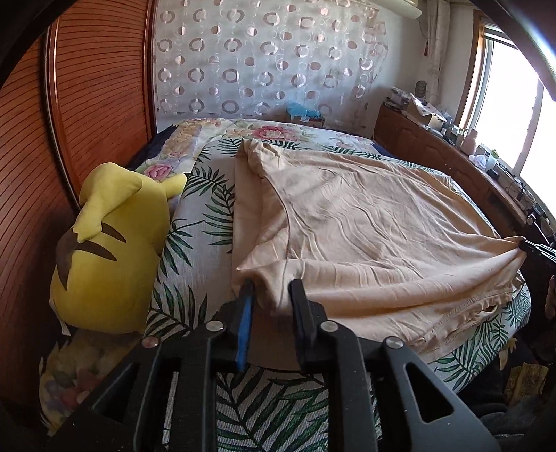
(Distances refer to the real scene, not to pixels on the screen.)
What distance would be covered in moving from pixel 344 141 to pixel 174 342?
142.2cm

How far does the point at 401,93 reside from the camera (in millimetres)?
1474

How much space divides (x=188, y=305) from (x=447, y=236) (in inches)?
12.69

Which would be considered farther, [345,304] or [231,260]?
[231,260]

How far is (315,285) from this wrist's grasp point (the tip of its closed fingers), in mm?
34

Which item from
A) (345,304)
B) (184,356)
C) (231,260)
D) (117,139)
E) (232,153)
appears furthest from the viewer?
(117,139)

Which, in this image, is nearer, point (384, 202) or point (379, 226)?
point (379, 226)

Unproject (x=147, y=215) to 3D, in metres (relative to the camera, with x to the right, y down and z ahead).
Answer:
(-0.258, -0.038, 0.384)

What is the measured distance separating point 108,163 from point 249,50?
176.4cm

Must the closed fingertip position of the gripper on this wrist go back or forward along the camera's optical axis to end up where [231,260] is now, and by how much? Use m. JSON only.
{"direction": "forward", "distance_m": 0.046}

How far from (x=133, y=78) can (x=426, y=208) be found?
3.803ft

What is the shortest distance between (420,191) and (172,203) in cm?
55.9

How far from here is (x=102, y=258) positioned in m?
0.250

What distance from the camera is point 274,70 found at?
59.33 inches

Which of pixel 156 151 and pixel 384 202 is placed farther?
pixel 156 151

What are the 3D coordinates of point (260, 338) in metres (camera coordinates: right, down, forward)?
(-0.008, 0.067, 0.126)

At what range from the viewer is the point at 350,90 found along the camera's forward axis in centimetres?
165.3

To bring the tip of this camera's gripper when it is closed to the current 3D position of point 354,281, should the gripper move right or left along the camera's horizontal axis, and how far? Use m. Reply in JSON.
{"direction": "right", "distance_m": 0.061}

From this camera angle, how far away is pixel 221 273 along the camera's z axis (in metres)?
0.167

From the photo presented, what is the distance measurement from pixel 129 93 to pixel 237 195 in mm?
928

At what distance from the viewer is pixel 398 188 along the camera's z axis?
1.000 ft

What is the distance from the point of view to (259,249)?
0.548 feet

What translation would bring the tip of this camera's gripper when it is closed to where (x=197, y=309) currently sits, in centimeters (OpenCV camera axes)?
(-5.4, 2.0, 1.0)

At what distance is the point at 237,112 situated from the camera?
174.7 cm

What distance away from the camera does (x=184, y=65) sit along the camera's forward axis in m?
1.330

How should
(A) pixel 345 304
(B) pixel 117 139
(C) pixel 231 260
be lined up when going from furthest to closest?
1. (B) pixel 117 139
2. (C) pixel 231 260
3. (A) pixel 345 304

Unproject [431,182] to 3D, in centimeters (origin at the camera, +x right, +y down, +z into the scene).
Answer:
(34.2, -11.1, 36.2)
